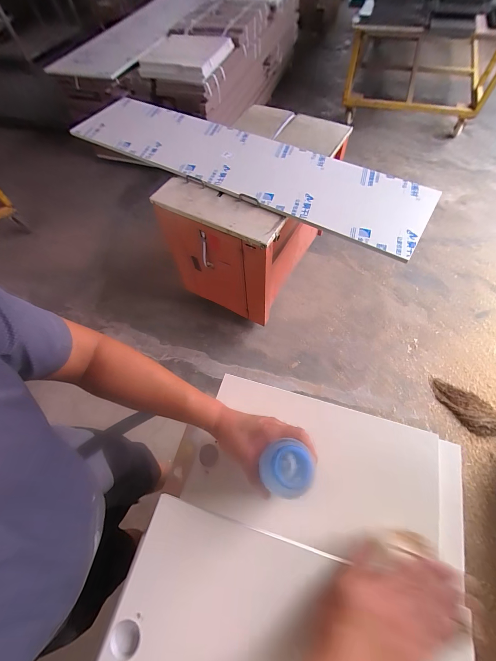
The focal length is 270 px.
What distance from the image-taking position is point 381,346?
1.714 meters

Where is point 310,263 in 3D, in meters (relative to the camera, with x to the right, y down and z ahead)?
(0.463, -0.499, 1.992)

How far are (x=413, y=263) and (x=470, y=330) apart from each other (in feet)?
2.002

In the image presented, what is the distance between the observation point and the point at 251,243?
108.1cm

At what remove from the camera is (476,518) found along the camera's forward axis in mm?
1314

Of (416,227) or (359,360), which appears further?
(359,360)

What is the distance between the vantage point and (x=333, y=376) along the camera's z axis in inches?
64.31

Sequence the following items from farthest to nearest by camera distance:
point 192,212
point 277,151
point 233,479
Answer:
point 277,151
point 192,212
point 233,479

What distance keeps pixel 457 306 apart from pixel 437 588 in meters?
2.005

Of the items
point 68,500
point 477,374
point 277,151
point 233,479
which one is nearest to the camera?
point 68,500

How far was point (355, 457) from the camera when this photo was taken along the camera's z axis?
479 mm

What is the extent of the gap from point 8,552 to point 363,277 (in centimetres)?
210.3

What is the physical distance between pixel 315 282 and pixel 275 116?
3.302 ft

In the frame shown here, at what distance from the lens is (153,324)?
6.425 ft

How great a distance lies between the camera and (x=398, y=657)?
0.923 ft

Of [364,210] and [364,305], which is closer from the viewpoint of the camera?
[364,210]

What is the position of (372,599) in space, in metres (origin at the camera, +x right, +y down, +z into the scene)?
(0.142, 0.307, 0.305)

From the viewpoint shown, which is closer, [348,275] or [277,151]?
[277,151]

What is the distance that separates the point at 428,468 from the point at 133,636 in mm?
480

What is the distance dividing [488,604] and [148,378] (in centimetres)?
181.0

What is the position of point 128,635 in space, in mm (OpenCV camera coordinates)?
(-152, 388, 340)

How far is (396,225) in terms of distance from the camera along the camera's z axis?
4.001ft

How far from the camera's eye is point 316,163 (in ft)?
4.026
